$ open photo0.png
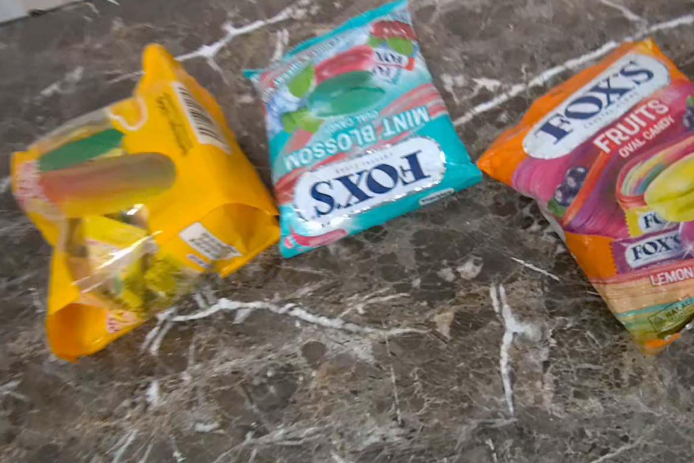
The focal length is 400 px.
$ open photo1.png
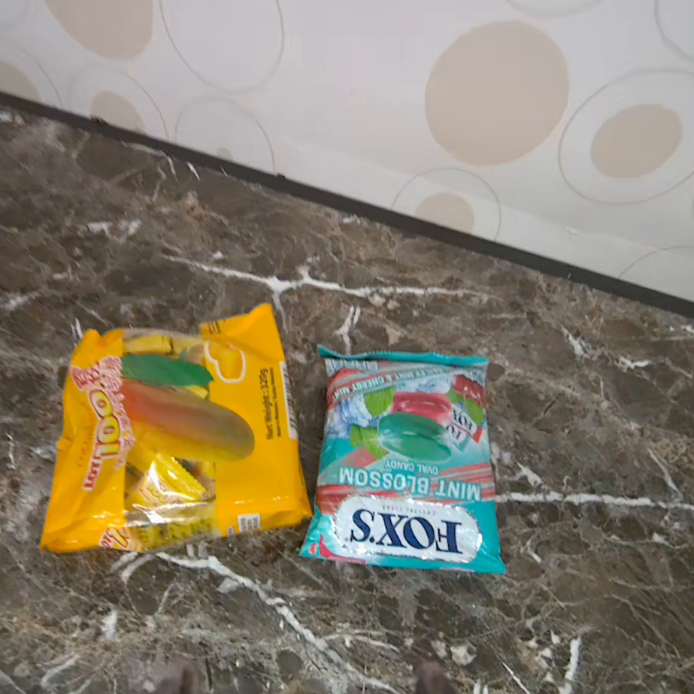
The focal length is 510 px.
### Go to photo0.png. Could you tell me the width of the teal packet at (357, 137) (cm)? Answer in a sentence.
A gripper closing on the teal packet at (357, 137) needs an opening of about 11.7 cm.

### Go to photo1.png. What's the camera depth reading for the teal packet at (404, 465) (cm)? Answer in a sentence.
In camera coordinates, the teal packet at (404, 465) has a depth of 32.9 cm.

